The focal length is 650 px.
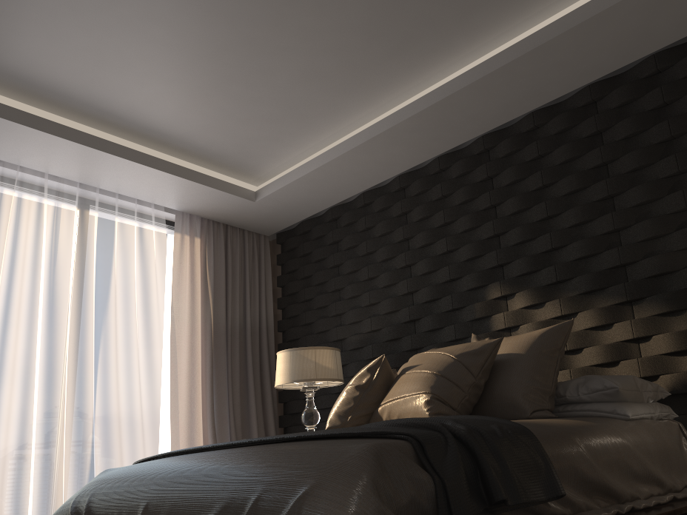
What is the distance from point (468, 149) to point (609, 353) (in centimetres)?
172

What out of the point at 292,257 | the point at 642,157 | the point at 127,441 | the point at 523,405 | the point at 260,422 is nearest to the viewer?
the point at 523,405

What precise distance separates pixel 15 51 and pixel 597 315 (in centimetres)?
337

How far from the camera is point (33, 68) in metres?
3.77

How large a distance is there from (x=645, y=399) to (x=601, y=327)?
21.1 inches

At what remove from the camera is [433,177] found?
456 cm

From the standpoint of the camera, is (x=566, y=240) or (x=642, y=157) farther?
(x=566, y=240)

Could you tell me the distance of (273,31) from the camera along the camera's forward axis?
136 inches

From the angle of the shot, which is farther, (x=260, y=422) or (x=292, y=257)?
(x=292, y=257)

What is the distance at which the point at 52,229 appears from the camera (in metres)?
4.66

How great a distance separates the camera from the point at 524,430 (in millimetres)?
2125

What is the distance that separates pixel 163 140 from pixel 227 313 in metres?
1.56

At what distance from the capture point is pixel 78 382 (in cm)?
453

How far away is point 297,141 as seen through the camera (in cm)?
467

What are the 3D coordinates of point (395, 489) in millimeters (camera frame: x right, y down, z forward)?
(133, 588, 1657)

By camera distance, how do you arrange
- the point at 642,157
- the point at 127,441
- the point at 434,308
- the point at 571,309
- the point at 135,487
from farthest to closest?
the point at 127,441
the point at 434,308
the point at 571,309
the point at 642,157
the point at 135,487

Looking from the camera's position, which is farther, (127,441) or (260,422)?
(260,422)

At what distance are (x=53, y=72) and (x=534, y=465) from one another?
3296 mm

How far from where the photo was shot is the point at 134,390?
15.7ft

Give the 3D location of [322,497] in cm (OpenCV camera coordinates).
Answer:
(-5, 58, 161)

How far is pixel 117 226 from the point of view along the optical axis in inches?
198

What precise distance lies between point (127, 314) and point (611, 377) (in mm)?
3402

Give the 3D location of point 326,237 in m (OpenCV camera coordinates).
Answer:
(-0.14, -0.16, 5.43)
